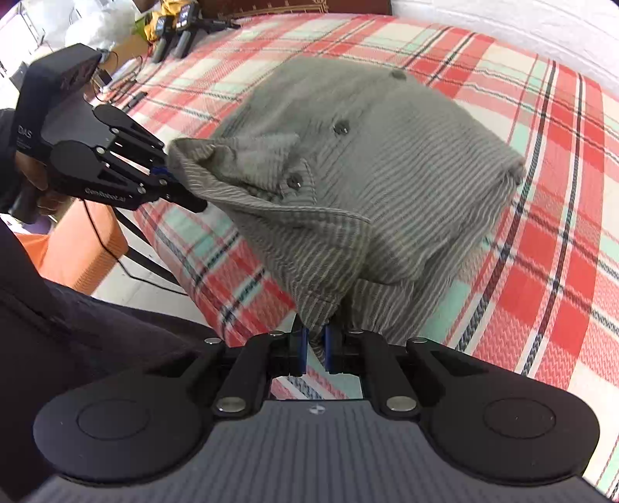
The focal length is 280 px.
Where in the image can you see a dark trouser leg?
(96,332)

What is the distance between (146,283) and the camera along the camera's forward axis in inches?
42.90

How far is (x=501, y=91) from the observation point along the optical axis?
0.904ft

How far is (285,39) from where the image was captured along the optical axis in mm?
487

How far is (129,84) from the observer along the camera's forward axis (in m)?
0.705

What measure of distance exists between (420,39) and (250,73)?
0.303 m

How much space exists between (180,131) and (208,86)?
13.5 cm

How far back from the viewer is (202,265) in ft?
0.875

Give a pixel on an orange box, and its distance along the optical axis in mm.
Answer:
[81,247], 605 mm

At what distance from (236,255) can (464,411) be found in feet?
0.776

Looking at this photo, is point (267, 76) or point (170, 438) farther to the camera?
point (267, 76)

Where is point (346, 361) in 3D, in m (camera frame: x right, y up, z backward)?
(0.009, -0.036, -0.091)

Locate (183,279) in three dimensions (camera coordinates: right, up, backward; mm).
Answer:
(-134, -28, -268)

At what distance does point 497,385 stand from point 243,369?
6.5cm

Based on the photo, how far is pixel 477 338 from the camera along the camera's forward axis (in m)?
0.172

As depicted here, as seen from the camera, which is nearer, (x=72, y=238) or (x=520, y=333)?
(x=520, y=333)

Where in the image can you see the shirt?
(387, 163)

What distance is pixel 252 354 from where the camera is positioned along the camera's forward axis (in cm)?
8.0

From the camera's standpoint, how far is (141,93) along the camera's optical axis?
591 millimetres
